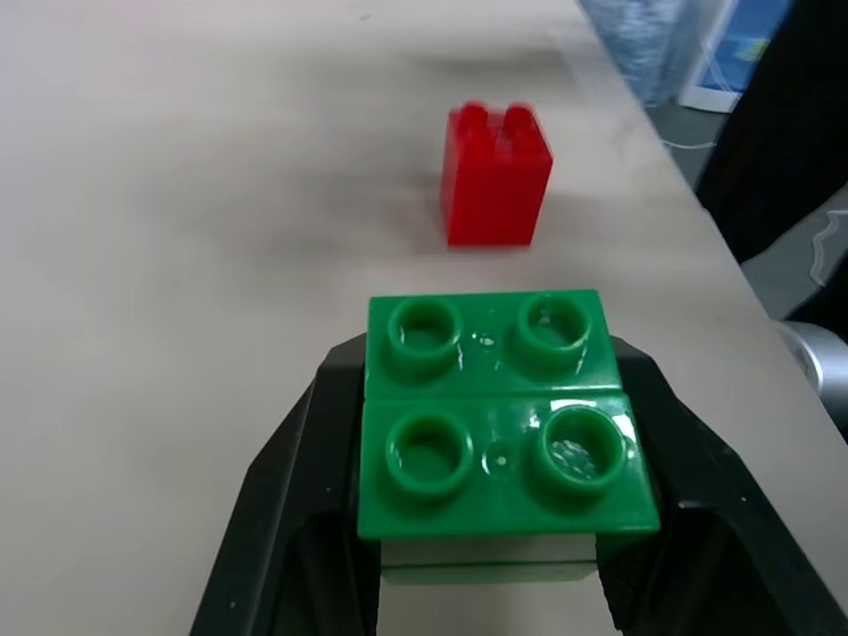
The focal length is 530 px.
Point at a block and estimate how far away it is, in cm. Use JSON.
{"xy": [496, 171], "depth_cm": 16.6}
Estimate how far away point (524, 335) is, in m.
0.069
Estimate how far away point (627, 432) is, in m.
0.066
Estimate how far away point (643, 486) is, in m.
0.061
